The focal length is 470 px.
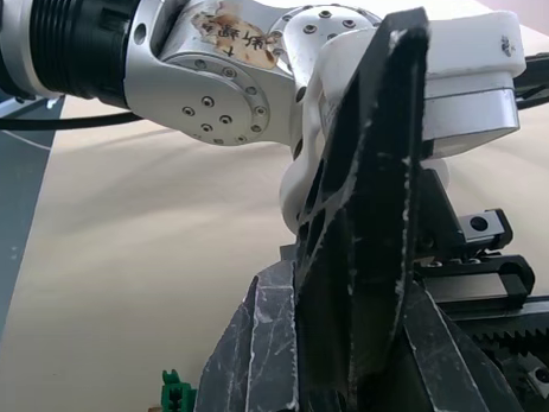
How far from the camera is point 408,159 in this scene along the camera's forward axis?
0.06m

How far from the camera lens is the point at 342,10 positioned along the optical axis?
0.682 feet

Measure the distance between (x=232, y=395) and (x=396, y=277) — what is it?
0.03m

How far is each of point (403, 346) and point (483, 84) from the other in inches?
2.47

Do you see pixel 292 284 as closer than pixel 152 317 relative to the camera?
Yes

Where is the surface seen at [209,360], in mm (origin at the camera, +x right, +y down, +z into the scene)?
(-9, 22, 67)

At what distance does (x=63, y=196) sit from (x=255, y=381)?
24.0 cm

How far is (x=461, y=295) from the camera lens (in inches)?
4.26

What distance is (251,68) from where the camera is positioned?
7.77 inches

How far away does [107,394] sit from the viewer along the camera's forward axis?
169mm

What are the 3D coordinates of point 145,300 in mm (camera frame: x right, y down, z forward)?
(-55, 41, 202)

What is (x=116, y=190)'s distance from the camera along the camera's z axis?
26.9 centimetres

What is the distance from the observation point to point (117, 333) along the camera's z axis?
0.19 meters

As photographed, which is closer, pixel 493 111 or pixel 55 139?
pixel 493 111

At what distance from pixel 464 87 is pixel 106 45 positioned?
16.0 cm

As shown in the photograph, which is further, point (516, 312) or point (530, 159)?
point (530, 159)

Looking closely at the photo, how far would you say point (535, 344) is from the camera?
0.10 metres

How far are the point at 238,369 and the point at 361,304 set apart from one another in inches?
0.76

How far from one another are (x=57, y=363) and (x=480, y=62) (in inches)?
7.03

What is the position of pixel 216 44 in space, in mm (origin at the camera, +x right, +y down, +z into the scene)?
(-24, -68, 200)

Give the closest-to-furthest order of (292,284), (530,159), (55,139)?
(292,284)
(530,159)
(55,139)

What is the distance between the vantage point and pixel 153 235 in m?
0.24

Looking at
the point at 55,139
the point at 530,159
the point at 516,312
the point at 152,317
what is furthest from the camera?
the point at 55,139
